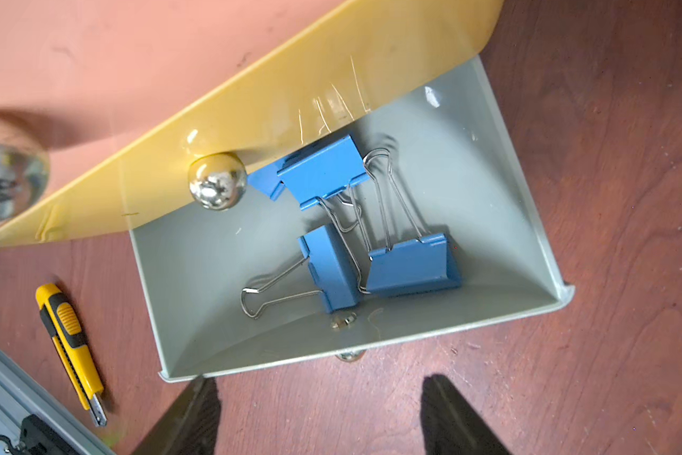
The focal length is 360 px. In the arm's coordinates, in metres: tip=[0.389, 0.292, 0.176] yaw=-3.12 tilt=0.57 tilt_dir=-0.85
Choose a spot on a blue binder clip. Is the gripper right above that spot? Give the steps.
Blue binder clip: pixel (329, 261)
Going straight down, the gripper lands at: (408, 280)
Gap right in the image ≈ -0.050 m
Gap up in the image ≈ 0.006 m
Image right, in the arm's axes = (cos(yaw), sin(yaw)) = (cos(-3.12), sin(-3.12)) = (-1.000, -0.022)
Image up, in the arm's axes = (-sin(yaw), cos(yaw)) = (0.022, -1.000)
Move = gap right * image right + gap up * image up = -0.050 * (-1.000, -0.022) + 0.006 * (0.022, -1.000) = (0.050, -0.005) m
Goal = tip + move = (0.389, 0.292) + (0.050, -0.005) = (0.439, 0.287) m
Distance to move = sqrt(0.050^2 + (-0.005)^2) = 0.050 m
Lined up (within 0.02 m)? 0.050 >= 0.02, so no
